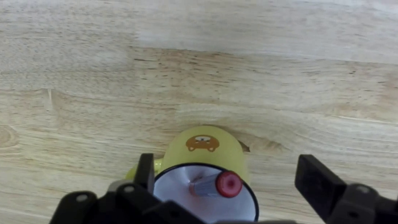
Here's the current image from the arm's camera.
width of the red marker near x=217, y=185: 0.6 inches
